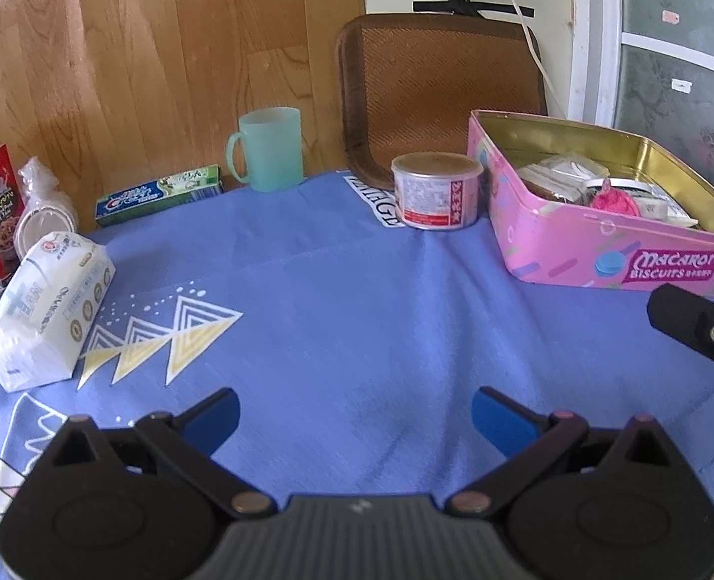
Say the depth of the spot at pixel x=363, y=45. Answer in inches.

Measured from the camera, the spot at pixel x=363, y=45 is 17.0 inches away.

which is nearer, the spot at pixel x=489, y=259 or the spot at pixel x=215, y=144

Looking at the spot at pixel x=489, y=259 and the spot at pixel x=215, y=144, what sits nearer the lens is the spot at pixel x=489, y=259.

Quick one: how much further out is the spot at pixel x=103, y=193 than the spot at pixel x=627, y=404? Answer in inches.

The depth gap between the spot at pixel x=627, y=404 and the farther spot at pixel x=103, y=193 is 11.7 inches.

How far is the spot at pixel x=422, y=446 from where the picture was taken? Answer in inches.

The estimated depth of the spot at pixel x=422, y=446 from the camera is 6.5 inches.

Would you say the spot at pixel x=220, y=225 sits under 20 inches away from the camera? (yes/no)

yes

